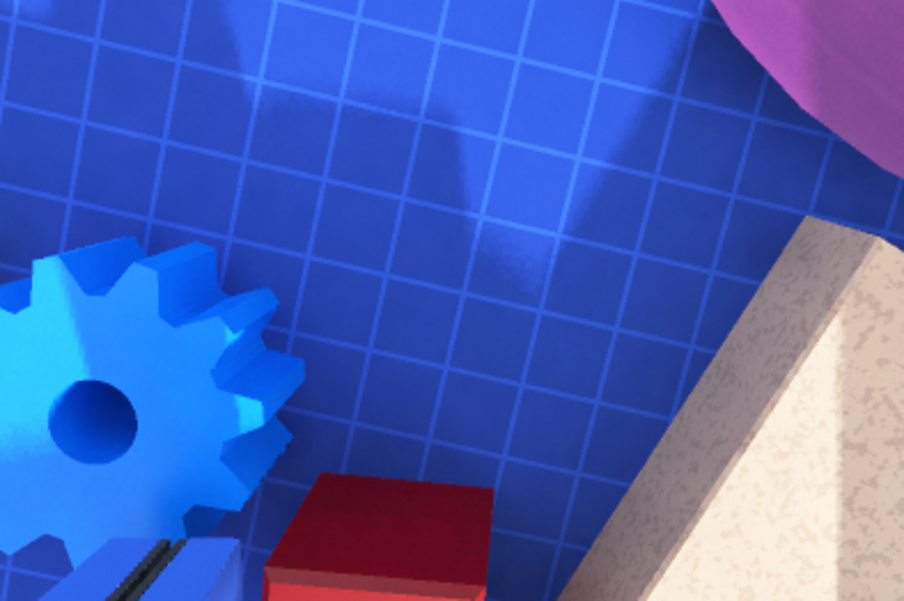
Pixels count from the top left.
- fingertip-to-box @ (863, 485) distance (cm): 10.5
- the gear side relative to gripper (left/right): left
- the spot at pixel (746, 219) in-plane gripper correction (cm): right by 9.4 and up by 5.0
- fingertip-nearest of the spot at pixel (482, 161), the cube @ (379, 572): cube @ (379, 572)
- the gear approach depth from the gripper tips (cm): 1.4
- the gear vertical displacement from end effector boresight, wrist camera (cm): up by 1.6
